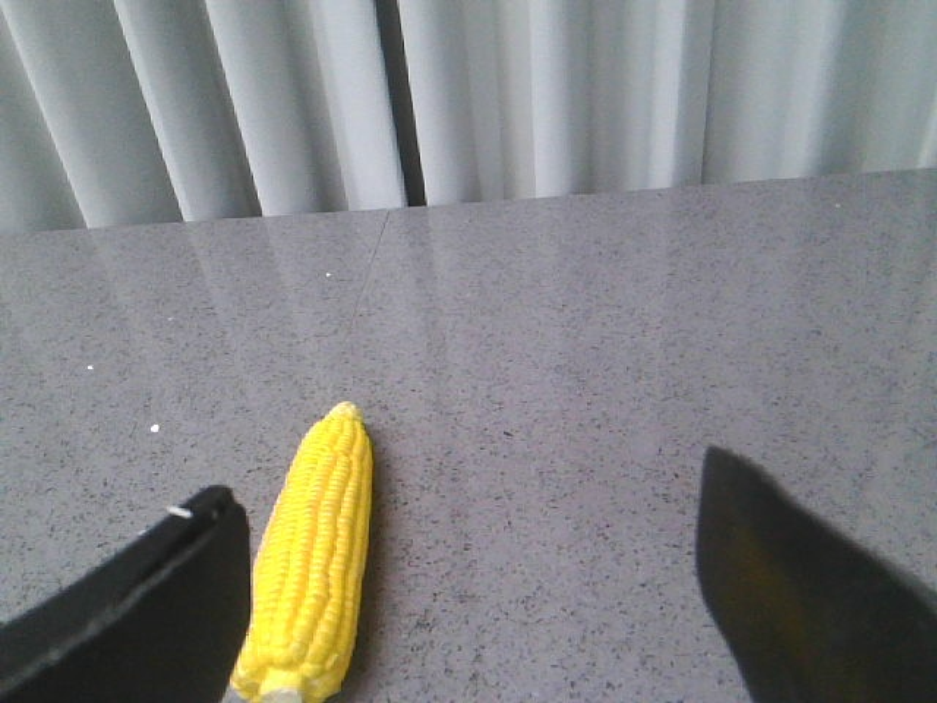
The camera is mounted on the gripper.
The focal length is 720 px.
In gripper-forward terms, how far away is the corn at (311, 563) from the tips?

160 mm in the pointing direction.

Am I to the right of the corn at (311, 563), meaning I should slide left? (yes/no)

Yes.

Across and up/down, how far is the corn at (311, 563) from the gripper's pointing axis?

It's 70 mm left and 131 mm down in the gripper's frame.

